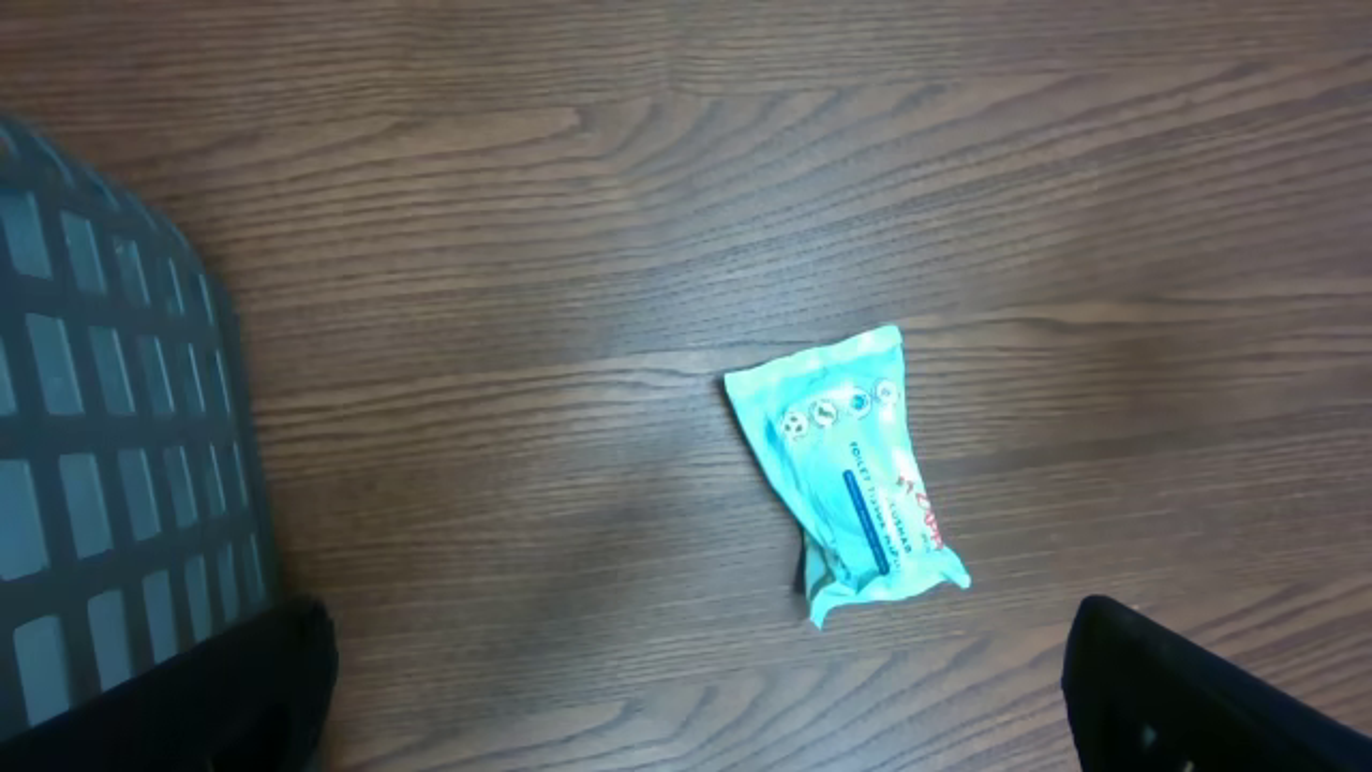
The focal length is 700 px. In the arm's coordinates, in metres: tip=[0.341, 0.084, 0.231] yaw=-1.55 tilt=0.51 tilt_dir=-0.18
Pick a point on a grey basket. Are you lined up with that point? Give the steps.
Grey basket: pixel (136, 524)
Where the gripper would land: (632, 481)
Gap right in the picture ≈ -0.149 m
Gap up in the picture ≈ -0.004 m
Picture right, in the arm's axes = (cos(yaw), sin(yaw)) = (cos(-1.55), sin(-1.55)) = (0.021, -1.000)
Picture up, in the arm's axes = (-sin(yaw), cos(yaw)) = (1.000, 0.021)
Move = gap right · picture right + gap up · picture up = -0.149 · (0.021, -1.000) + (-0.004) · (1.000, 0.021) = (-0.007, 0.149) m
Goal = tip + move = (0.341, 0.084) + (-0.007, 0.149) = (0.334, 0.233) m
Distance to move = √((-0.007)² + 0.149²) = 0.149 m
Lined up (within 0.02 m)? 0.149 ≥ 0.02, so no
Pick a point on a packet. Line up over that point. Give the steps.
Packet: pixel (817, 399)
Where the gripper would land: (632, 481)
Gap right in the picture ≈ 0.085 m
Gap up in the picture ≈ 0.039 m
Picture right, in the arm's axes = (cos(yaw), sin(yaw)) = (cos(-1.55), sin(-1.55)) = (0.021, -1.000)
Picture up, in the arm's axes = (-sin(yaw), cos(yaw)) = (1.000, 0.021)
Move = gap right · picture right + gap up · picture up = 0.085 · (0.021, -1.000) + 0.039 · (1.000, 0.021) = (0.041, -0.084) m
Goal = tip + move = (0.341, 0.084) + (0.041, -0.084) = (0.382, 0.000) m
Distance to move = √(0.041² + (-0.084)²) = 0.093 m
Lined up before moving (within 0.02 m)? 0.093 ≥ 0.02, so no
